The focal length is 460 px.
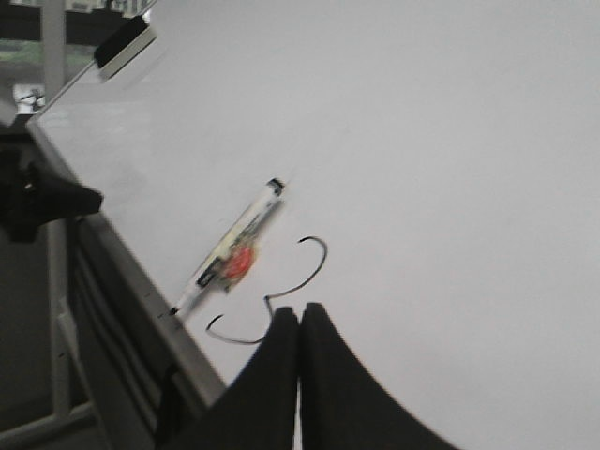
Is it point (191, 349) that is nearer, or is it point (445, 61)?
point (191, 349)

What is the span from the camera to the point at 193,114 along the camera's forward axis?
571mm

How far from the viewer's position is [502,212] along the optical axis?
0.301 metres

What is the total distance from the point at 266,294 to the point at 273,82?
0.878 feet

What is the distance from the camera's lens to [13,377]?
1173 mm

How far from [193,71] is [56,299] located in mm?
769

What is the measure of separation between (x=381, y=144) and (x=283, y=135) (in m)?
0.114

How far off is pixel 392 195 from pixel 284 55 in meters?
0.270

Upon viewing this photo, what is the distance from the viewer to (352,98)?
0.437 m

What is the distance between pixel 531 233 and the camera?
0.934 ft

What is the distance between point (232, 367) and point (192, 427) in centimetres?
28.5

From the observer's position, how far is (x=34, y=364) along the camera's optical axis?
1.192 metres

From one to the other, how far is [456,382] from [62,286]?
1.092 metres

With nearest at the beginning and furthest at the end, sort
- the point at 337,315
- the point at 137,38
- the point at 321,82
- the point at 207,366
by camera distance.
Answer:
1. the point at 337,315
2. the point at 207,366
3. the point at 321,82
4. the point at 137,38

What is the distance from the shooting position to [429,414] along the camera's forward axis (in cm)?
25.7

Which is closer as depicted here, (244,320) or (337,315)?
(337,315)

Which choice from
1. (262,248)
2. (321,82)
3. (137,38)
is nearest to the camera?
(262,248)

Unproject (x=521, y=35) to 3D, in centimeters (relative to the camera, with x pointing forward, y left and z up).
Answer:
(38.3, -18.0, 14.9)

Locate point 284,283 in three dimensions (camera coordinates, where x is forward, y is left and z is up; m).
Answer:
(0.355, 0.015, -0.053)

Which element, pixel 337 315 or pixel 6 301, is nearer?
pixel 337 315

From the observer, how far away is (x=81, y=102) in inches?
30.78

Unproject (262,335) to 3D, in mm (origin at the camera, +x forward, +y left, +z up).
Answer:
(340, 31, -89)

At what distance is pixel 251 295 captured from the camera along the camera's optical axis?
36.5cm
